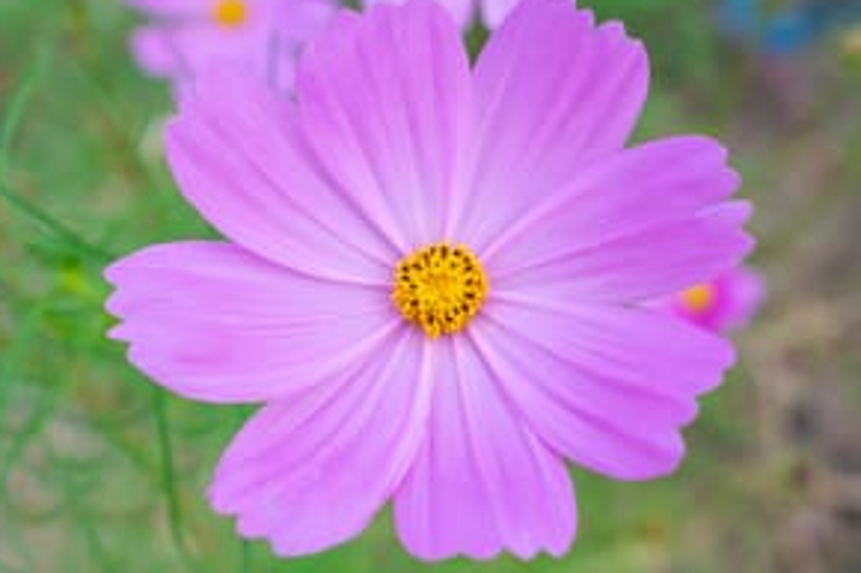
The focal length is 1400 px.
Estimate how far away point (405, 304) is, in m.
0.17
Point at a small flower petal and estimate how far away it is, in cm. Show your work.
Pixel: (547, 105)
Edge pixels: (476, 244), (592, 19)
Apparent size = √((592 − 476)² + (244 − 19)²) = 253 px
True size ≈ 2.8 cm
Distance = focal length × true size ÷ apparent size = 1400 × 2.8 ÷ 253 = 15.5 cm
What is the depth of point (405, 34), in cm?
15.0
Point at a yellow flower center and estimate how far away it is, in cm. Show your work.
Pixel: (440, 289)
Edge pixels: (396, 307), (482, 268)
Apparent size = √((482 − 396)² + (307 − 268)²) = 94 px
True size ≈ 1.2 cm
Distance = focal length × true size ÷ apparent size = 1400 × 1.2 ÷ 94 = 17.9 cm
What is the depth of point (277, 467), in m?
0.15
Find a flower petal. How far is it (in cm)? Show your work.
Pixel: (239, 322)
Edge pixels: (108, 307), (387, 331)
Apparent size = √((387 − 108)² + (331 − 307)²) = 280 px
True size ≈ 3.1 cm
Distance = focal length × true size ÷ apparent size = 1400 × 3.1 ÷ 280 = 15.5 cm
